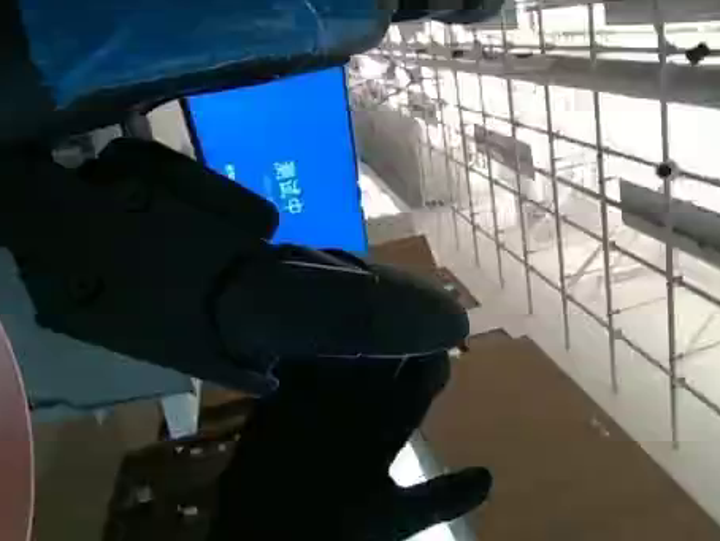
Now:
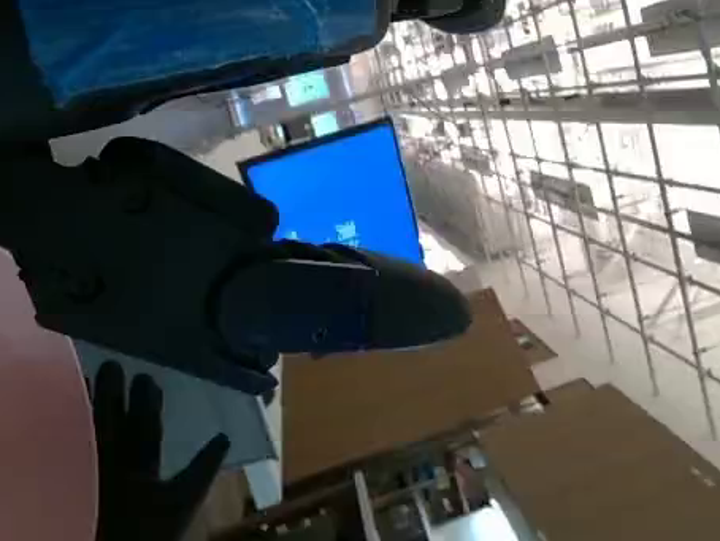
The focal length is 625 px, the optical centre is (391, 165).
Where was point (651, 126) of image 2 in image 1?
[596, 93]
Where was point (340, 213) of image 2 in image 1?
[280, 151]
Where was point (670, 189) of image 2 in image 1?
[606, 157]
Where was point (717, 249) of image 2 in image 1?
[642, 219]
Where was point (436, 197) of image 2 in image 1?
[380, 141]
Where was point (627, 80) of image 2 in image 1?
[580, 45]
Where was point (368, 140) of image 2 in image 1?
[317, 80]
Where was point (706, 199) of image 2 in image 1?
[639, 170]
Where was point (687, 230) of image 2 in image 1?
[617, 198]
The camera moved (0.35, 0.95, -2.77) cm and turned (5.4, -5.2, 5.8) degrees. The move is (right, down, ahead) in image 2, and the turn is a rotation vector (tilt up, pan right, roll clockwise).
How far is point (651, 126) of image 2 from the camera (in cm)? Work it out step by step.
Match in image 1: (596, 93)
Lens distortion: small
Corrected for the turn = (596, 93) rotated by (-5.4, 5.2, -5.8) degrees = (653, 127)
Shift in x = 653 - 651 = 2 px, too small to triangulate
Depth by eye ≈ 356.2 cm
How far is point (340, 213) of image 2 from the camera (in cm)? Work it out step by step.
Match in image 1: (280, 151)
Lens distortion: small
Corrected for the turn = (280, 151) rotated by (-5.4, 5.2, -5.8) degrees = (340, 218)
Shift in y = 218 - 213 = 5 px, too small to triangulate
Depth by eye ≈ 147.3 cm
